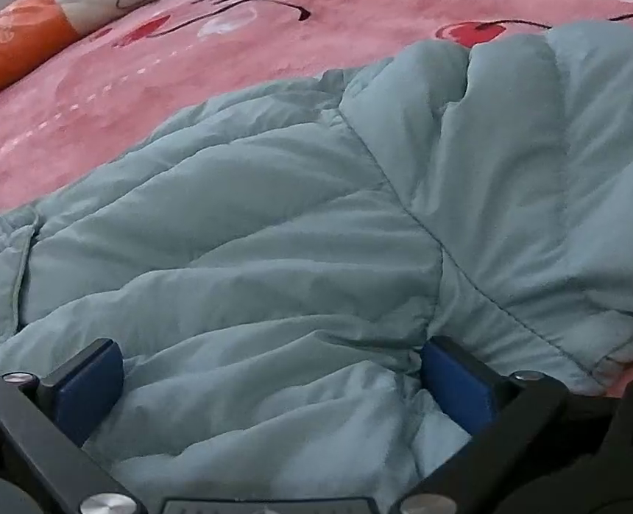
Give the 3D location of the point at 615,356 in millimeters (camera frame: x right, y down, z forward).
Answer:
(73, 24, 117)

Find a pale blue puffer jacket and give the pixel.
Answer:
[302,208]

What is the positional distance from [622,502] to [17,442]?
84 millimetres

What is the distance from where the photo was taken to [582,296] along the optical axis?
124 mm

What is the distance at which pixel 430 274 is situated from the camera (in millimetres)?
140

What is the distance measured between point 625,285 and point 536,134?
0.163 ft

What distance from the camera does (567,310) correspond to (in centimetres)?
12.7

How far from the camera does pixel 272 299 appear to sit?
0.140 meters

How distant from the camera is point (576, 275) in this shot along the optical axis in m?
0.122

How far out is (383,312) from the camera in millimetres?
139

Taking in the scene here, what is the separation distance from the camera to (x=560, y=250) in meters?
0.129

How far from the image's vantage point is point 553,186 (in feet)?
0.447

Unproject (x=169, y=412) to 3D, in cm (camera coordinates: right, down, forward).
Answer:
(-3.2, 3.5, 11.5)
